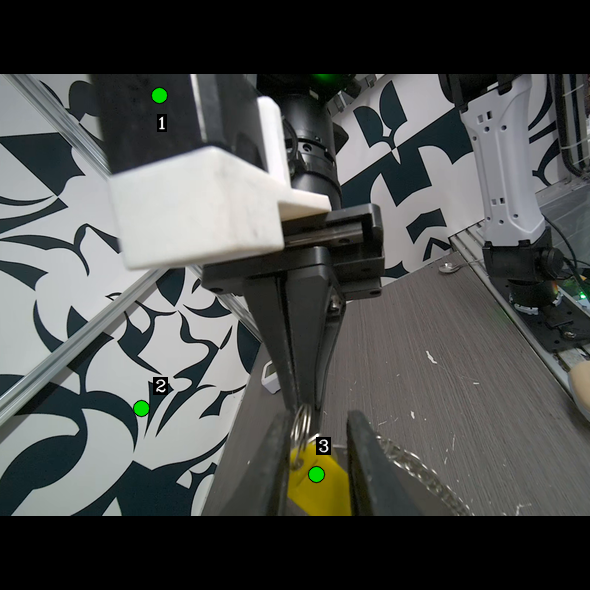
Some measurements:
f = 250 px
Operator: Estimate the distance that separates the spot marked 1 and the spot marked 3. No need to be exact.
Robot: 13 cm
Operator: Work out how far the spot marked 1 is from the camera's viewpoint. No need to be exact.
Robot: 5 cm
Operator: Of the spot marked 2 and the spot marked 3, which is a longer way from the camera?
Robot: The spot marked 2
